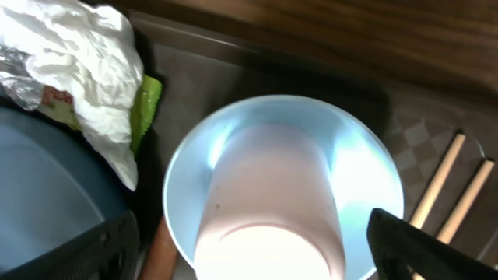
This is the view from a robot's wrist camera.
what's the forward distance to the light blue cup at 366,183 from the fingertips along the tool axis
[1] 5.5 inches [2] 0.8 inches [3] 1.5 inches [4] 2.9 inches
3
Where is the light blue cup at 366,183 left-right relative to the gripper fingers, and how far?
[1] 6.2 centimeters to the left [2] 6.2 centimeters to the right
2
